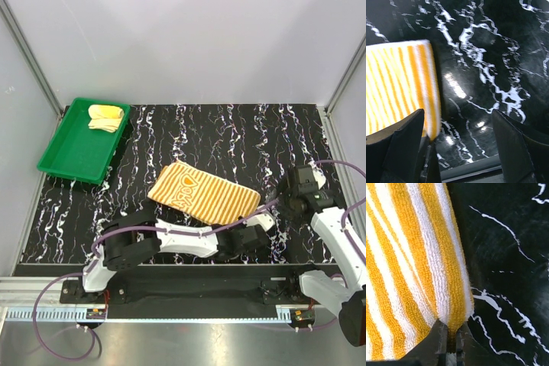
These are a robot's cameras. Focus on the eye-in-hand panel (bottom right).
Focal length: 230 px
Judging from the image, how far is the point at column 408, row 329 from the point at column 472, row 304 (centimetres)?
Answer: 4.9 cm
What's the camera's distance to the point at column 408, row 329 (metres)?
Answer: Roughly 0.154 m.
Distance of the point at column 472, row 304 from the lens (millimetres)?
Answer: 137 mm or so.
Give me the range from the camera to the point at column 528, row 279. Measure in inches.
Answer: About 5.7 in.
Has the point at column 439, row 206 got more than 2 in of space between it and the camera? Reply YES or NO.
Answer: YES.
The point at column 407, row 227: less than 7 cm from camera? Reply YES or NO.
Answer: NO.
